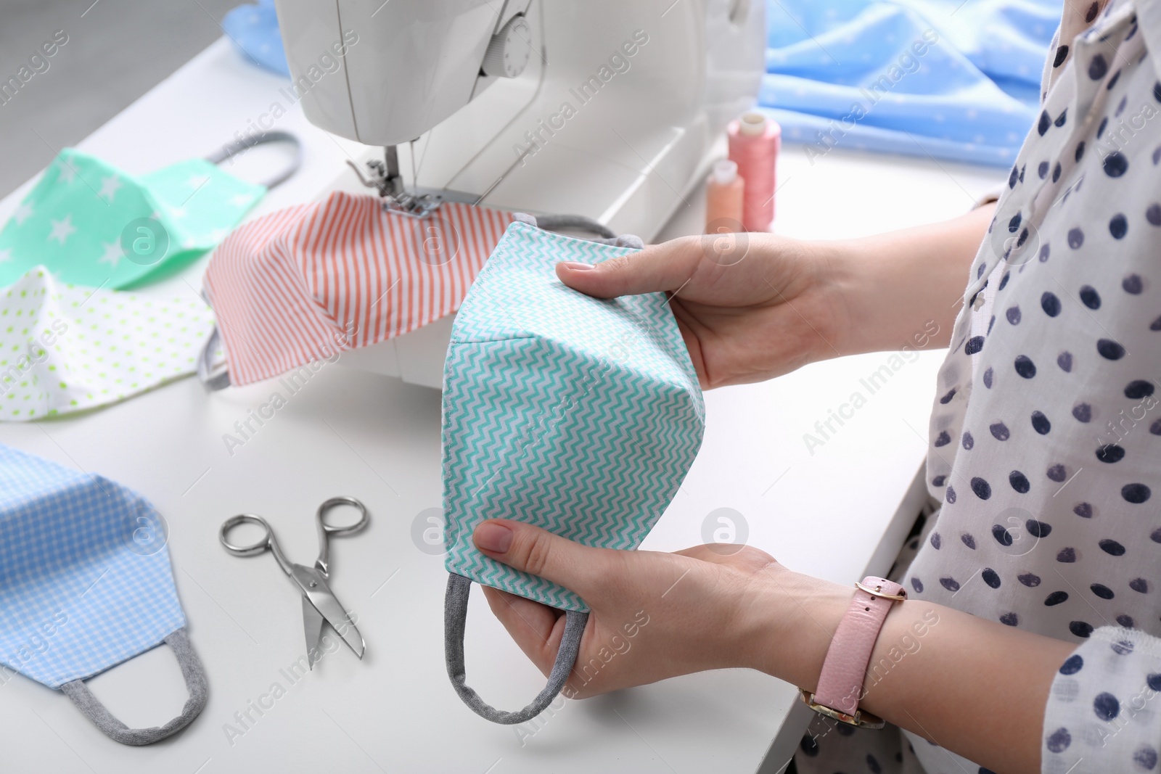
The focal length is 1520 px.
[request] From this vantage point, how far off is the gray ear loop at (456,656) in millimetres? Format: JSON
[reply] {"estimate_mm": 643}
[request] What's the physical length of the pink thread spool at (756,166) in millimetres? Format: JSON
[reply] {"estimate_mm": 70}
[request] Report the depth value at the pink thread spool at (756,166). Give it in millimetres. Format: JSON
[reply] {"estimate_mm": 910}
